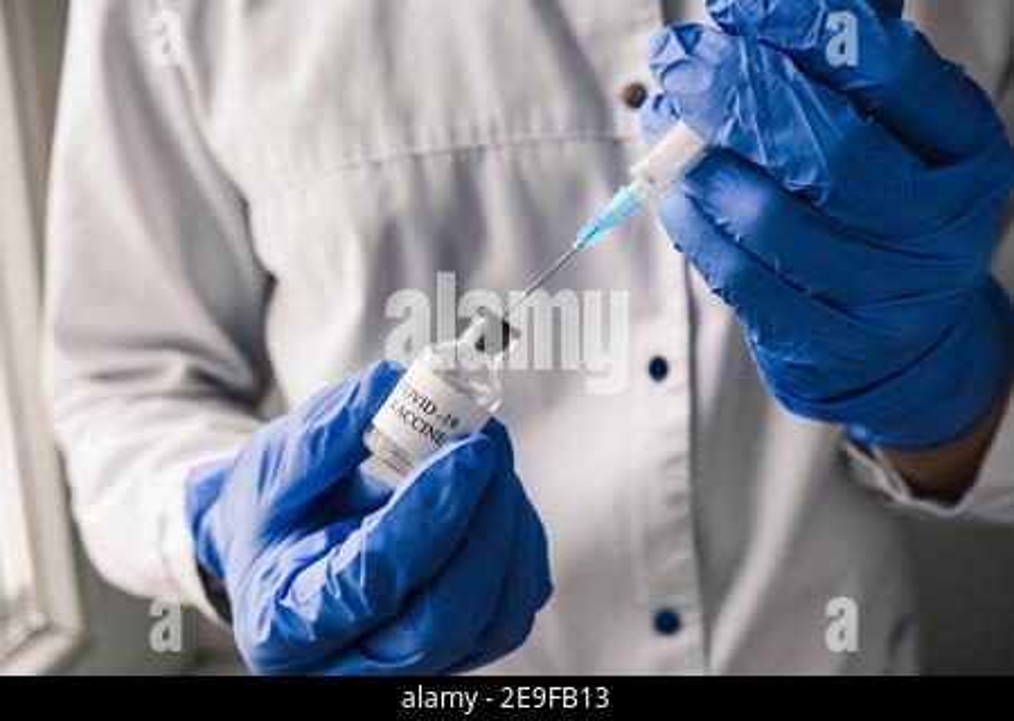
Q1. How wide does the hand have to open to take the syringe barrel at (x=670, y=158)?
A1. 1 cm

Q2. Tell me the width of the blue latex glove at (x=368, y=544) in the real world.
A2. 11 cm

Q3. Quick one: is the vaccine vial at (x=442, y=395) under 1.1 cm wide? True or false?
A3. false

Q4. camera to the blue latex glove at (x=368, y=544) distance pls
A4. 48 cm

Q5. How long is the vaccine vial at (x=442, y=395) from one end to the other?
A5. 5 cm

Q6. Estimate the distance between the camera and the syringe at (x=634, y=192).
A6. 47 cm

